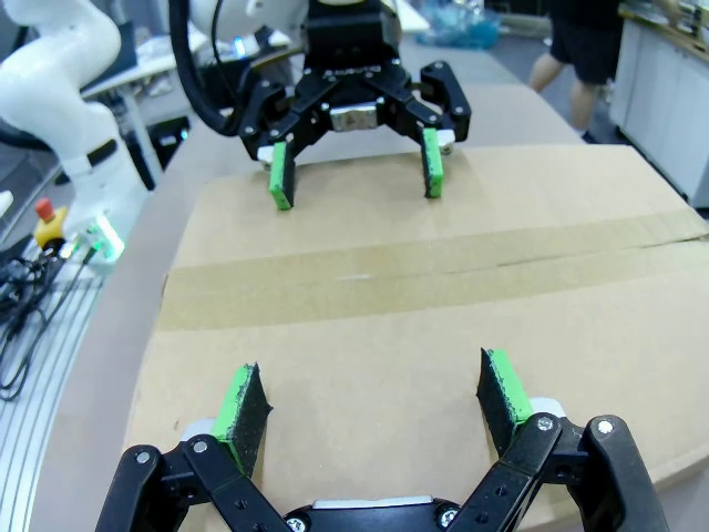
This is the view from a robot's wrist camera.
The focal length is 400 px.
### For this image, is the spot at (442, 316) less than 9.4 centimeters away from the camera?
no

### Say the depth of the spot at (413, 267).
about 20 centimeters

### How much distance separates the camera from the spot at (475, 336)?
about 17 centimeters

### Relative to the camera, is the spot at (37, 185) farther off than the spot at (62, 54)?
yes

